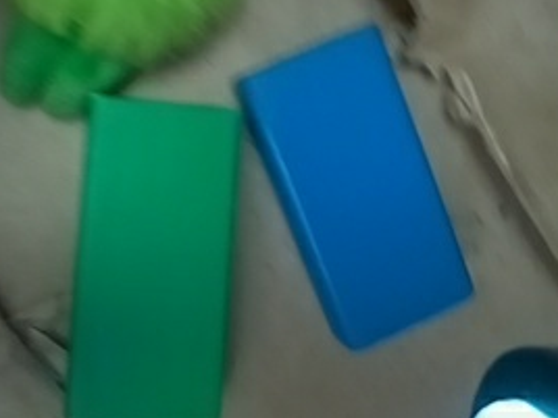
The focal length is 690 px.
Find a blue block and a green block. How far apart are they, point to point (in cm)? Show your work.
Blue block: at (327, 111), depth ≈ 13.4 cm
Green block: at (161, 177), depth ≈ 12.9 cm
Offset in the image plane ≈ 3.5 cm
Depth offset = 13.4 - 12.9 = 0.5 cm
Total distance = √(offset in the image plane² + depth offset²) = √(3.5² + 0.5²) = 3.5 cm
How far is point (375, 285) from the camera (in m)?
0.14
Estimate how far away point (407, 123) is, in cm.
13.5
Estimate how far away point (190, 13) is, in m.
0.12
